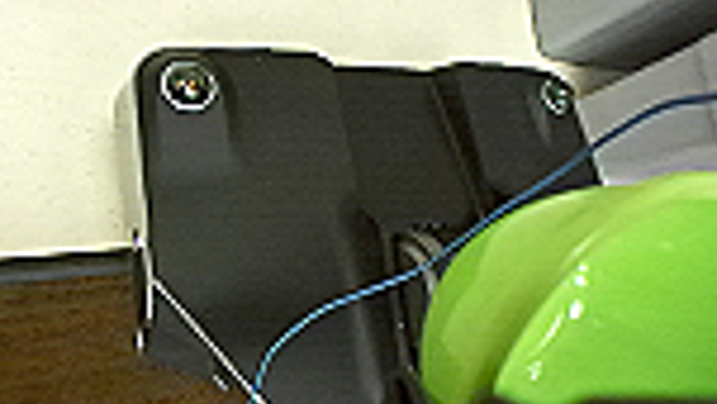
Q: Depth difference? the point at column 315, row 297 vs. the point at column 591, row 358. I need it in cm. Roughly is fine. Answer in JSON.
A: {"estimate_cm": 27}
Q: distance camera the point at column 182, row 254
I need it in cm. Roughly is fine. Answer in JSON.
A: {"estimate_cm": 41}
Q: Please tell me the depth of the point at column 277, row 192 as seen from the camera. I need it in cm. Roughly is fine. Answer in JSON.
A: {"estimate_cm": 46}
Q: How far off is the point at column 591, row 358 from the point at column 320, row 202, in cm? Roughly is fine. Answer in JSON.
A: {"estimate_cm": 34}
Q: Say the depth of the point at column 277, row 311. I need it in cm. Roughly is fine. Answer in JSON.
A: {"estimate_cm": 42}
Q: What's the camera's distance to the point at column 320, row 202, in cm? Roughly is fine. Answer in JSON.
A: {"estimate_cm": 47}
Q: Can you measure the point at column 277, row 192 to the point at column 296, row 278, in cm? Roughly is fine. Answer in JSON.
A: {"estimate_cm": 9}
